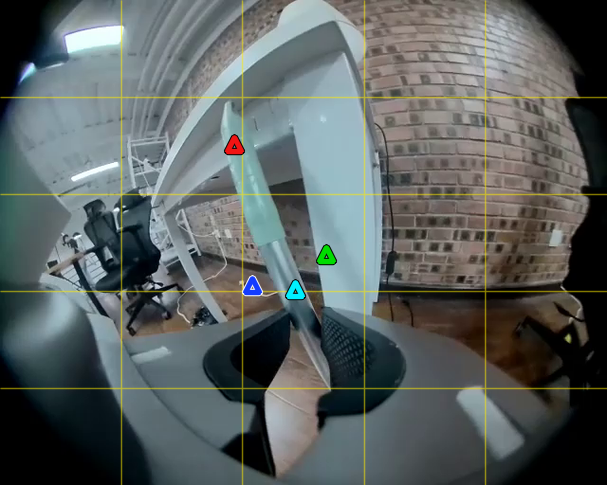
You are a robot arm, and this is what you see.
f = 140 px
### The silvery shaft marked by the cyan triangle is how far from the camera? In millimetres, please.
approximately 103 millimeters

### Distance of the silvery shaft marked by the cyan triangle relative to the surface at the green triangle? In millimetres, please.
approximately 41 millimeters

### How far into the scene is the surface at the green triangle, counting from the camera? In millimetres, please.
approximately 124 millimeters

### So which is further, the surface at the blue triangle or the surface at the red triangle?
the surface at the blue triangle

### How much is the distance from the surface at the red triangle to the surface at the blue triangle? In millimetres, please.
approximately 1141 millimeters

